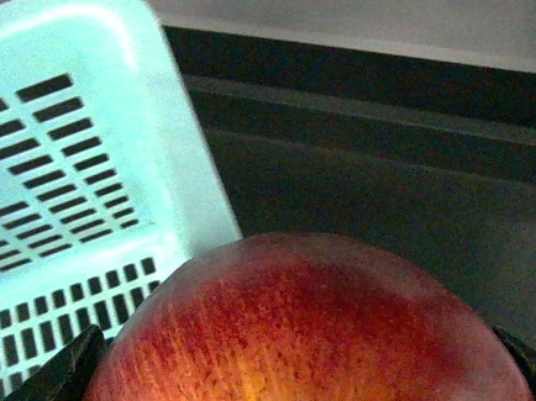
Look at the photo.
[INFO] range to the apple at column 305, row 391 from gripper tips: 3.9 centimetres
